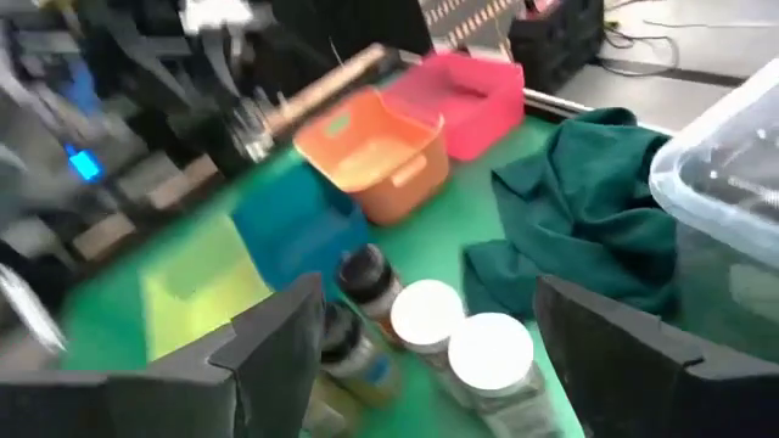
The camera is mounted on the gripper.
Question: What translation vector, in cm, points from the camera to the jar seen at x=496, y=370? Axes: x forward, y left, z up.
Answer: (20.8, -5.5, -7.9)

